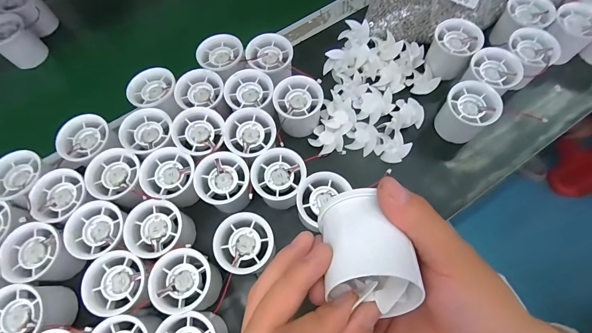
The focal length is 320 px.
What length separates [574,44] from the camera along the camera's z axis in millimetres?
395

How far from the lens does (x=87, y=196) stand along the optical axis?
0.327 meters

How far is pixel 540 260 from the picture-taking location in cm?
138.6

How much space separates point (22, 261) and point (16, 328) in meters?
0.060

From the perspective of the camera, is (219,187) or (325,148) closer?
(219,187)

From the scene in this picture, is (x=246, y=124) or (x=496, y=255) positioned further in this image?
(x=496, y=255)

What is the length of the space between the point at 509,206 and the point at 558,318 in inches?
23.50

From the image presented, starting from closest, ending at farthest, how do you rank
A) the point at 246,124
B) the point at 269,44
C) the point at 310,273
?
1. the point at 310,273
2. the point at 246,124
3. the point at 269,44

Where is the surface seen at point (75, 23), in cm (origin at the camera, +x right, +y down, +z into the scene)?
(-79.3, -51.5, 114.5)

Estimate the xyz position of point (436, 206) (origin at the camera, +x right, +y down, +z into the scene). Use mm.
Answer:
(173, 49, 392)

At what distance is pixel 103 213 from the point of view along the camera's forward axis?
326 millimetres

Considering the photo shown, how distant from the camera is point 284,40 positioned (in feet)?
1.281

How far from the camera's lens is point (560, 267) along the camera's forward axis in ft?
4.480

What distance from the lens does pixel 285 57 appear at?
390 millimetres

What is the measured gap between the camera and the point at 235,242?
0.314m

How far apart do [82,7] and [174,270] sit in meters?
1.251

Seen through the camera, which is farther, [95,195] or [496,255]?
[496,255]

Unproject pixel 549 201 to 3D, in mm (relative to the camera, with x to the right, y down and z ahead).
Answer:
(975, 133, 1223)

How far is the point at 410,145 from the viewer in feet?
1.222

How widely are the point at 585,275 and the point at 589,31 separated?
4.609 feet

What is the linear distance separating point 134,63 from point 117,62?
6.3cm

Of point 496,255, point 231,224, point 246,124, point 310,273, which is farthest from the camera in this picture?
point 496,255

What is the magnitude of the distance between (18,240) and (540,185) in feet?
4.914
